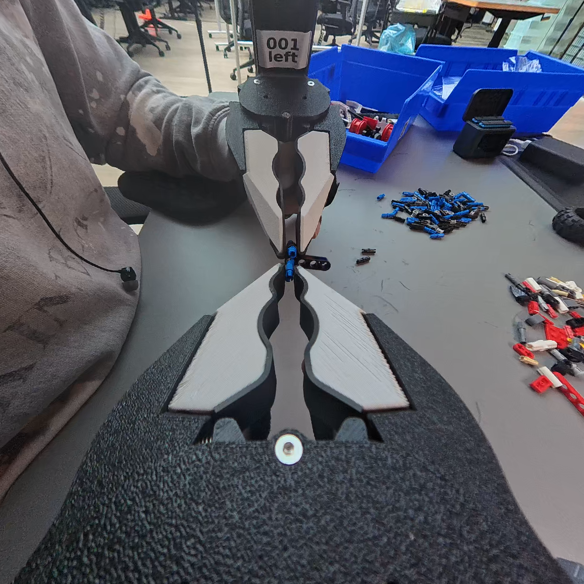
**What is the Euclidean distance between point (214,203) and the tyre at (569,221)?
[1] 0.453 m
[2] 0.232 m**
1

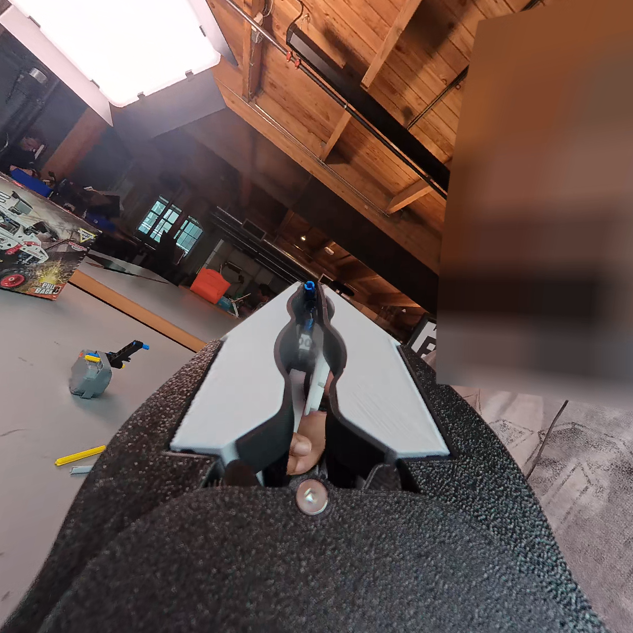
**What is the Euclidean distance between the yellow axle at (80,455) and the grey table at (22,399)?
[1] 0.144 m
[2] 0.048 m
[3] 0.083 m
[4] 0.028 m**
3

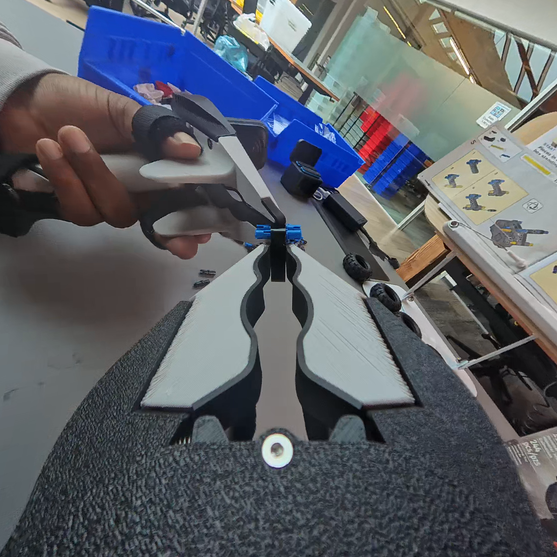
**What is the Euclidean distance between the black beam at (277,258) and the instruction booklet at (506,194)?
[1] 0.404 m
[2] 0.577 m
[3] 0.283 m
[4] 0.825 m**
1

